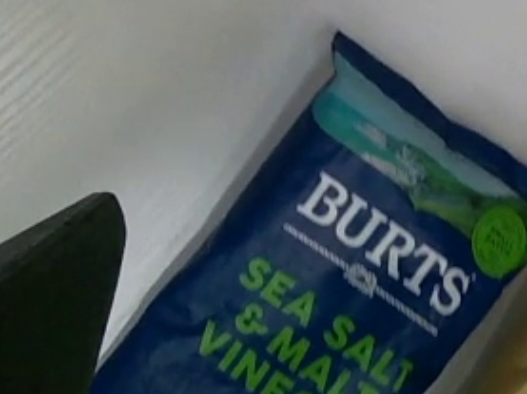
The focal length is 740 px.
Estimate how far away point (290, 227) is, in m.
0.294
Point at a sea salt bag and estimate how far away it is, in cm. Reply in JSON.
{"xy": [314, 326], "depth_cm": 29.9}
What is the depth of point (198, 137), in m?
0.308
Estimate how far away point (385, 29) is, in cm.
33.0
